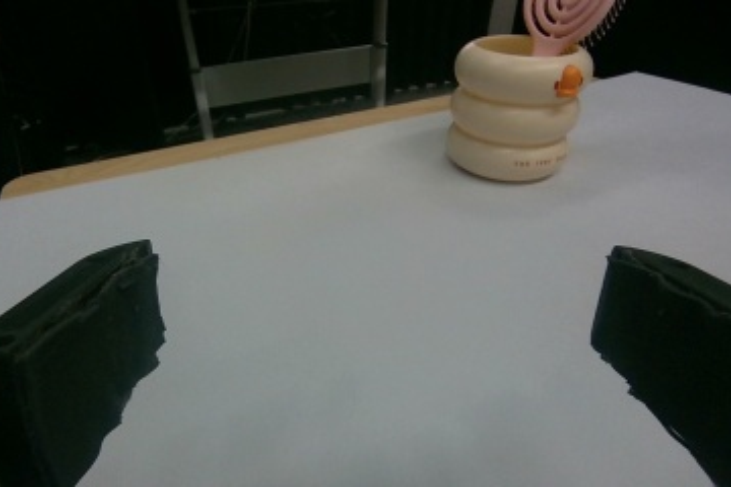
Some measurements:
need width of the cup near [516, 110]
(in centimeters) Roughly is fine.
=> 10 centimeters
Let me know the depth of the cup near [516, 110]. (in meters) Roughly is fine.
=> 0.33 meters
